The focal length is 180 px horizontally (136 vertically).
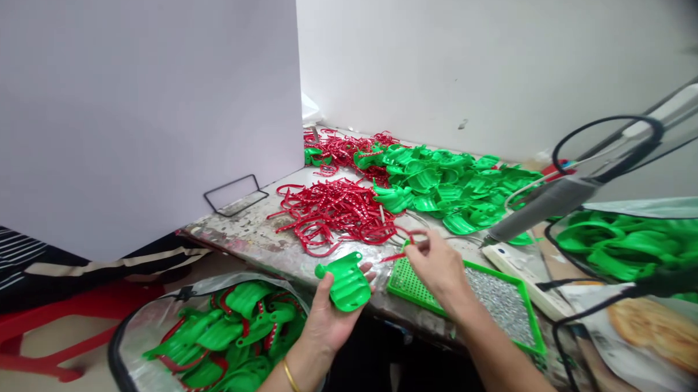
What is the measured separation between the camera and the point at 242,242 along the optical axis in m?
0.415

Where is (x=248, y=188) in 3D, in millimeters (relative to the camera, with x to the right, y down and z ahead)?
(-307, -28, 547)

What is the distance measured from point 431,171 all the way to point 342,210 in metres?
0.370

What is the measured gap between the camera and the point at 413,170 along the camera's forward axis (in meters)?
0.647

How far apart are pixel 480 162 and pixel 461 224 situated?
1.716 feet

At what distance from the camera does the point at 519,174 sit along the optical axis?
840 mm

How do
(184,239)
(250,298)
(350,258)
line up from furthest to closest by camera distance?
1. (184,239)
2. (250,298)
3. (350,258)

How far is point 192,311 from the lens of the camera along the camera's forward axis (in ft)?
1.447

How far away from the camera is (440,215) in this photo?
560mm

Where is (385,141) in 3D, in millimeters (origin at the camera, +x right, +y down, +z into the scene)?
(226, -445, 1116)

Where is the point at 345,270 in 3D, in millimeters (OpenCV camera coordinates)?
(-6, 185, 337)

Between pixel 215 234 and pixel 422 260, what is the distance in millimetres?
460

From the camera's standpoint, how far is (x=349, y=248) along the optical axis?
43.2cm

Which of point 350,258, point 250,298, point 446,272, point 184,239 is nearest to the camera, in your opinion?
point 446,272

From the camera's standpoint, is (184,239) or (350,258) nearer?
(350,258)

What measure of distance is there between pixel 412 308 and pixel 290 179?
591mm

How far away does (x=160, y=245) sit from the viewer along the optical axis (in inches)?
21.25

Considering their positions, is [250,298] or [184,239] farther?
[184,239]

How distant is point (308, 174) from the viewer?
70.9cm

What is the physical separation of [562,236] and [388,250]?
1.793ft

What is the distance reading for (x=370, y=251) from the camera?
43.6cm

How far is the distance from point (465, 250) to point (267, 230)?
20.40 inches
